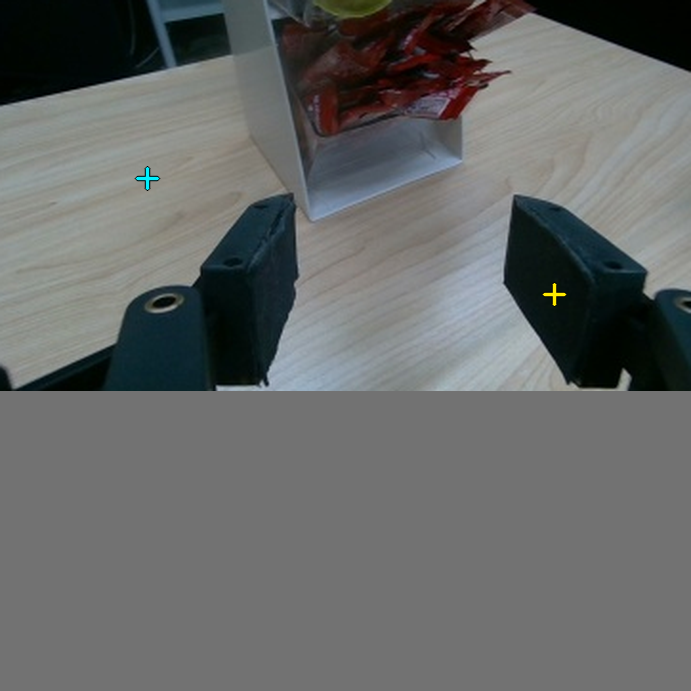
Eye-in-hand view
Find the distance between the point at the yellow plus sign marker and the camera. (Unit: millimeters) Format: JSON {"answer_mm": 78}
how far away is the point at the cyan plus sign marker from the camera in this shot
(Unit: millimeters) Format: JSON {"answer_mm": 326}
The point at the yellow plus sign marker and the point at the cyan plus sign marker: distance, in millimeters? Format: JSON {"answer_mm": 316}
